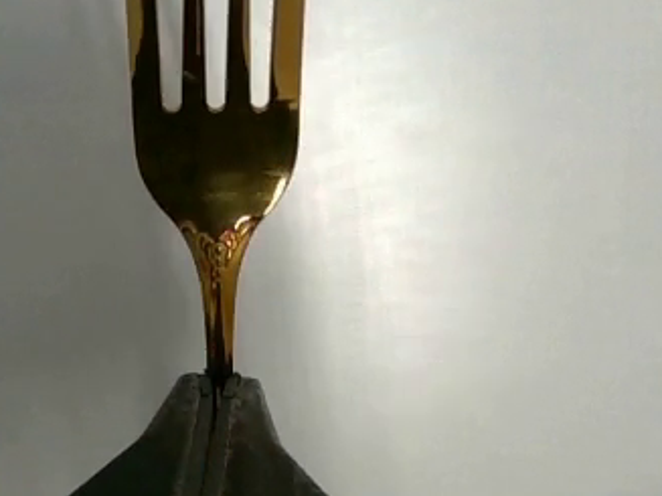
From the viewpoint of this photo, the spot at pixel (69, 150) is 0.188 m away.
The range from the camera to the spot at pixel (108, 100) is 0.187 m.
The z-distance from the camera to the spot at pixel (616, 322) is 0.223 m.
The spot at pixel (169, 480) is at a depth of 0.090 m.
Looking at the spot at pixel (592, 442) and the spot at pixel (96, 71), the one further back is the spot at pixel (592, 442).
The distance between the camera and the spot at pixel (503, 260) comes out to 0.214 m.
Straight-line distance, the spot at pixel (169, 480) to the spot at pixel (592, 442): 0.170 m.
